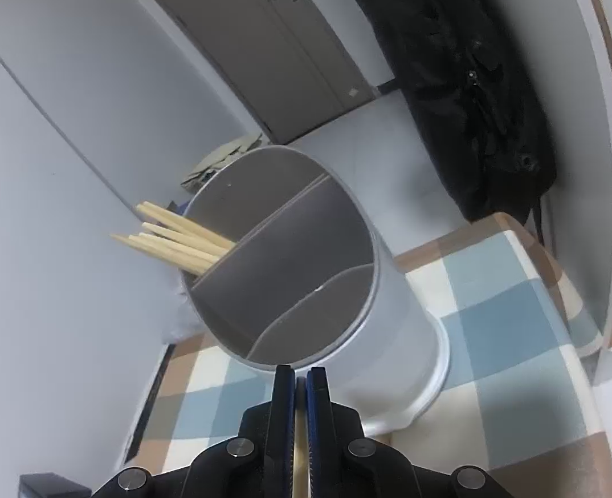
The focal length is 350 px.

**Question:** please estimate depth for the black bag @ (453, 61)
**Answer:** Around 0.31 m

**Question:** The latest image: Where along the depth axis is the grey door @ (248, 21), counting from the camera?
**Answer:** Around 2.05 m

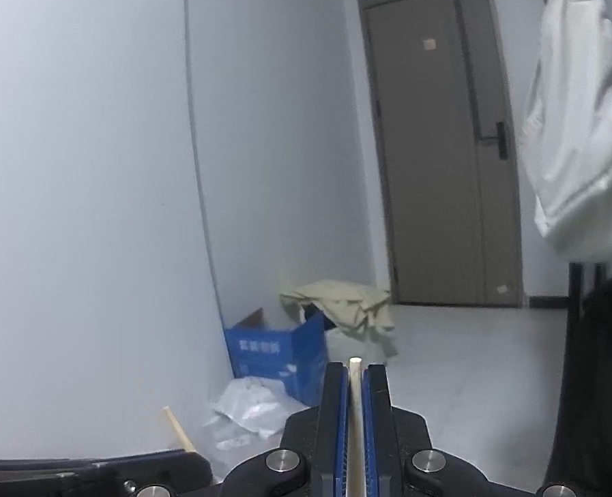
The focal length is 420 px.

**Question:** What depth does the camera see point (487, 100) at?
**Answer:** Around 2.15 m

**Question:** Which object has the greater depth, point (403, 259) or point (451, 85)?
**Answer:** Point (403, 259)

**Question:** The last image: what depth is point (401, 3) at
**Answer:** Around 2.29 m

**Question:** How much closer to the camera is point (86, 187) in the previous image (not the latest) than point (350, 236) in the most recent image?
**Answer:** 1.23 m

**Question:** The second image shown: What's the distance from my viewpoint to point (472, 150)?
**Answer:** Around 2.27 m

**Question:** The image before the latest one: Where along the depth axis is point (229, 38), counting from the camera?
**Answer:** Around 2.14 m

